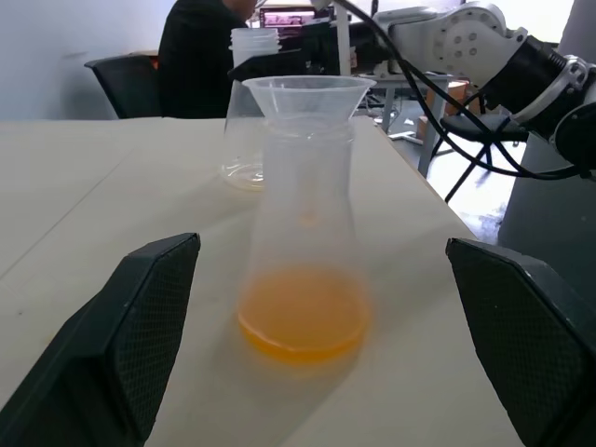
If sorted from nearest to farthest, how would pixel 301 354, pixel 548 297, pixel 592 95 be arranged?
pixel 548 297 → pixel 301 354 → pixel 592 95

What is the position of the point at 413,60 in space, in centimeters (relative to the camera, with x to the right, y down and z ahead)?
(10.1, -14.2, 31.9)

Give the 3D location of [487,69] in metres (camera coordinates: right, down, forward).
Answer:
(0.158, -0.128, 0.302)

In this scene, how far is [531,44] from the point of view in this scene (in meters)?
0.293

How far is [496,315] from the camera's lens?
76 mm

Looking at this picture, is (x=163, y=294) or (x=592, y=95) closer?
(x=163, y=294)

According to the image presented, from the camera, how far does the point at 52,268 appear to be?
289mm

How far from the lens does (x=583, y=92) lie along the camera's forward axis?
29.4 cm

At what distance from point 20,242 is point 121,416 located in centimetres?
33.8

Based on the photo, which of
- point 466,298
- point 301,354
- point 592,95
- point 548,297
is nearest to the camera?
point 548,297

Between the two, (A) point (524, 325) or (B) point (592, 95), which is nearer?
(A) point (524, 325)

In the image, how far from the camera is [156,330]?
71 mm

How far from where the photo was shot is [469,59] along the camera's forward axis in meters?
0.301

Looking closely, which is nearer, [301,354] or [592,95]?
[301,354]

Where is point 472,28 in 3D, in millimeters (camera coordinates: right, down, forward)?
(139, -156, 289)

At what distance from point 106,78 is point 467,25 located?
0.917 m

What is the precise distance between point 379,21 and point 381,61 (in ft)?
0.111

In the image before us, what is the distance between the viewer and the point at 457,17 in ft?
0.948

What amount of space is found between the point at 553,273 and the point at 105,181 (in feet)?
1.566

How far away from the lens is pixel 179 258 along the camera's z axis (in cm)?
8.4

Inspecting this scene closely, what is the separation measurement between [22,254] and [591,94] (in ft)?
1.597

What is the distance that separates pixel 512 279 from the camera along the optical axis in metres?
0.073

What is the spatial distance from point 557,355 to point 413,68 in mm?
303
